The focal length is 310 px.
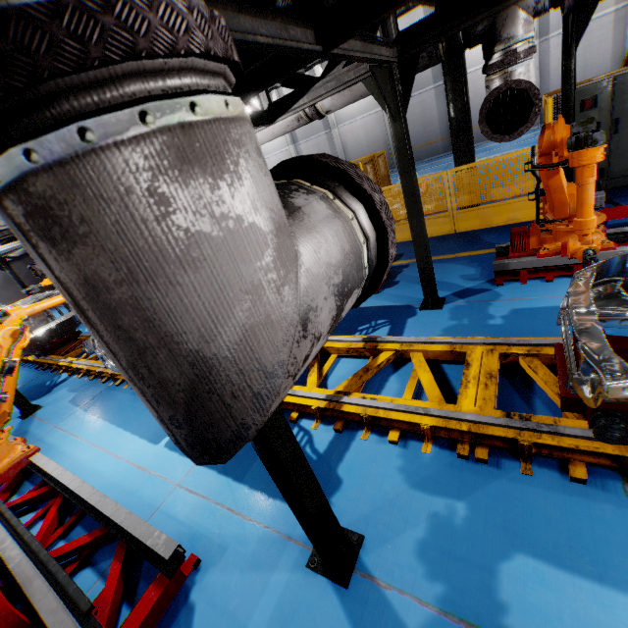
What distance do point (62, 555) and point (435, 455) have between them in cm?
386

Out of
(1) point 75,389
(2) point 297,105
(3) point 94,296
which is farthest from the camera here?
(1) point 75,389

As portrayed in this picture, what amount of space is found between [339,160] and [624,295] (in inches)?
128

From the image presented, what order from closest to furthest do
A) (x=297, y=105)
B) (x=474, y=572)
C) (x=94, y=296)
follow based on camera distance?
(x=94, y=296) < (x=474, y=572) < (x=297, y=105)

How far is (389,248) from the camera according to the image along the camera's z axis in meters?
1.04

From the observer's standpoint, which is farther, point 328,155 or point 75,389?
point 75,389

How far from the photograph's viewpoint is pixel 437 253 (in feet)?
23.3

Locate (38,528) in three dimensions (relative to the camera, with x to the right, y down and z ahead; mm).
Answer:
(-3349, 2609, 3820)

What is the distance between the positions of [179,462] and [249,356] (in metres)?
4.17

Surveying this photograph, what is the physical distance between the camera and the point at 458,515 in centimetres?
246

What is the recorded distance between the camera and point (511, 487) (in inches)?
98.9

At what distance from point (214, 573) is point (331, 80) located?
570 cm

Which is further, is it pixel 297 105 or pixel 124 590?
pixel 297 105

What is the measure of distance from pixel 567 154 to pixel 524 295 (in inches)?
78.9

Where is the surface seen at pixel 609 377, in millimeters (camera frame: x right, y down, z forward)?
(1882, 403, 1997)

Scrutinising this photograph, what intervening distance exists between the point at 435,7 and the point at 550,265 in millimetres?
3617

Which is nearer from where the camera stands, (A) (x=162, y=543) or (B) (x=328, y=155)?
(B) (x=328, y=155)

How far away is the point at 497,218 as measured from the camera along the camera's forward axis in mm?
7262

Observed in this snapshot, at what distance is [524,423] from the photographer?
266 centimetres

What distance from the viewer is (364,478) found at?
9.81 ft

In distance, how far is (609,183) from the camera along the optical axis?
7023mm

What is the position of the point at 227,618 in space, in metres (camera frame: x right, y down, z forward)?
(-0.66, 2.31, 2.38)

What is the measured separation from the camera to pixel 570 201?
4066mm
